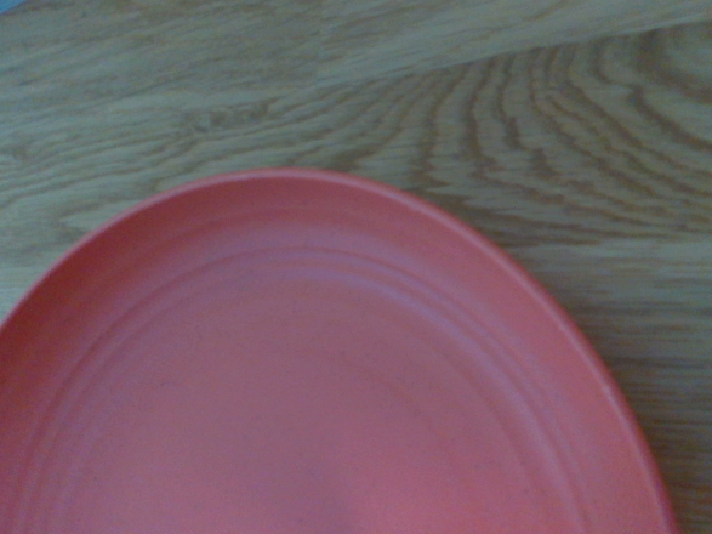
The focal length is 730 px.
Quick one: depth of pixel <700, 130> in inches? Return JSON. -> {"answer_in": 6.5}
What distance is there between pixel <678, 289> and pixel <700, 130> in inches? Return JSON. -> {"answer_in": 1.4}
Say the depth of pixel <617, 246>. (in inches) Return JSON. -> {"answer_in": 6.6}
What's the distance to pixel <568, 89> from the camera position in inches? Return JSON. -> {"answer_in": 7.1}
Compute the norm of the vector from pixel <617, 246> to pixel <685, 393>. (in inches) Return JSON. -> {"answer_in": 1.4}
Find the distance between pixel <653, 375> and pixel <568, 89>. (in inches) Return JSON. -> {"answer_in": 2.8}
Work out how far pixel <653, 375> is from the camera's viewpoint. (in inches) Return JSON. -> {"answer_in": 6.3}
